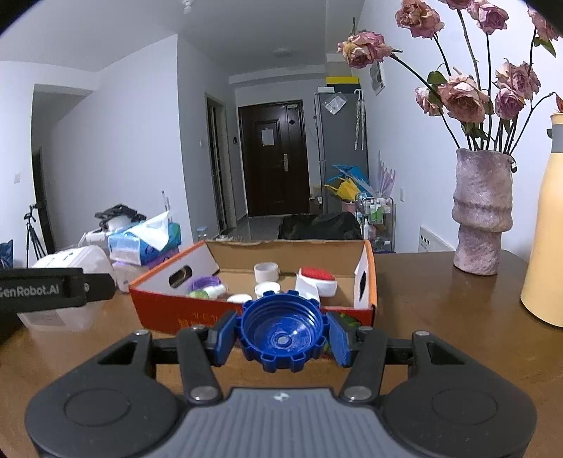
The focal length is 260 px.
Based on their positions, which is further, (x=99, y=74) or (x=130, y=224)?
(x=99, y=74)

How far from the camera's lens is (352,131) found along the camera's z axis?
2.657 m

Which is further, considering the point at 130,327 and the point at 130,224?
the point at 130,224

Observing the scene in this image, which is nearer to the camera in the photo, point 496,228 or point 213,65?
point 496,228

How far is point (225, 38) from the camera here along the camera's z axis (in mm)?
2436

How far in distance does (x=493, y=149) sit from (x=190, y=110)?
10.144 feet

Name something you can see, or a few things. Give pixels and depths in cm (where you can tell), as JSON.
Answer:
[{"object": "tape roll", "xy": [265, 272], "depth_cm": 46.7}, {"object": "open cardboard box", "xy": [220, 312]}, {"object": "table", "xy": [440, 317], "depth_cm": 31.5}, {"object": "dried-rose vase", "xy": [481, 210], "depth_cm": 36.8}, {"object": "red-topped brush", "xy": [316, 280], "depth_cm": 33.2}, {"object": "blue cap", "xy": [284, 336], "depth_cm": 13.5}]

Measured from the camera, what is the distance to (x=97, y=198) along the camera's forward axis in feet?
8.898

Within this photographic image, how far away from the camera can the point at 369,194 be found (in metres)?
2.173

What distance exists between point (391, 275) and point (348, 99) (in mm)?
2776

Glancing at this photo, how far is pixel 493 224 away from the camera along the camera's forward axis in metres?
0.356

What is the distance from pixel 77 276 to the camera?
0.102 metres

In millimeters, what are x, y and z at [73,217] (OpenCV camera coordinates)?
(-3001, -538, 2850)

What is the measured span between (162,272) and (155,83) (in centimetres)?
293.0

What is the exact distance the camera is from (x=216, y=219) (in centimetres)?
354.7

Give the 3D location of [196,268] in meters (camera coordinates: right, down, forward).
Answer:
(-0.162, 0.027, 0.480)

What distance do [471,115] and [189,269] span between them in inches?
20.56

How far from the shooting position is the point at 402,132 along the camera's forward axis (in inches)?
59.18
